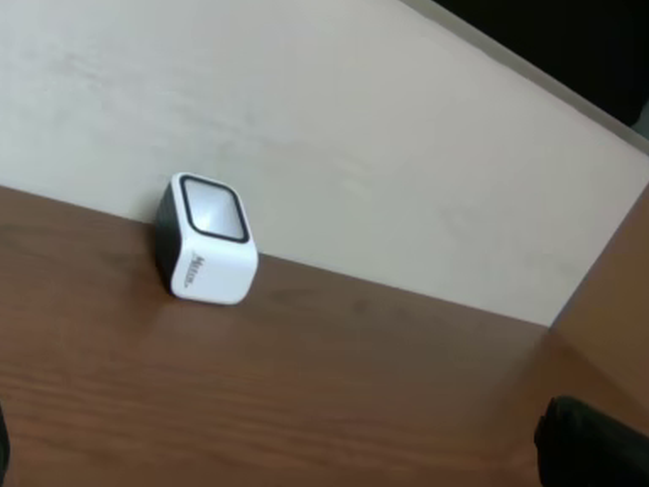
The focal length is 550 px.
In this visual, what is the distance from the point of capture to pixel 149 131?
58.7 cm

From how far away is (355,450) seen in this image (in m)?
0.461

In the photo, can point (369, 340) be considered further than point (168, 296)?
Yes

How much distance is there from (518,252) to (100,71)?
733mm

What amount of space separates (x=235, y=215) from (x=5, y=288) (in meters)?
0.241

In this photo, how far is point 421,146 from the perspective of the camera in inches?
30.16

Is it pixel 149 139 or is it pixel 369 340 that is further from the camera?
pixel 369 340

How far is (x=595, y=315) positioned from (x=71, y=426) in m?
0.998

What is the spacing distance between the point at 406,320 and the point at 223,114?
1.240 ft

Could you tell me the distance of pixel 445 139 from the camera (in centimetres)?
77.8

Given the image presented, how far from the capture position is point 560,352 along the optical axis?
101.3 centimetres

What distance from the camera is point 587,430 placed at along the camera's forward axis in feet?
0.276

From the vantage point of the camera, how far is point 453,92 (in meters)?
0.745

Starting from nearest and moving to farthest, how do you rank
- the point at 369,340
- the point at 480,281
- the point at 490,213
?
the point at 369,340
the point at 490,213
the point at 480,281

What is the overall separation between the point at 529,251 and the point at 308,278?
17.76 inches

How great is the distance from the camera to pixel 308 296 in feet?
2.249

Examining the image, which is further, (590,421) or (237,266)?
(237,266)

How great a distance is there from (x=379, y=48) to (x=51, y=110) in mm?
380

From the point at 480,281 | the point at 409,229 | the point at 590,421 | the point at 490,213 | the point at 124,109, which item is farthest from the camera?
the point at 480,281

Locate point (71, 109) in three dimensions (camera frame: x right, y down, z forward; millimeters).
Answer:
(-260, -139, 539)

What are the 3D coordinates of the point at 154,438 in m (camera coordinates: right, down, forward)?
(-0.114, 0.130, 0.358)

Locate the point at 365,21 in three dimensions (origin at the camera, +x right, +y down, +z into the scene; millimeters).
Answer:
(47, -258, 638)

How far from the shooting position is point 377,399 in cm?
55.2
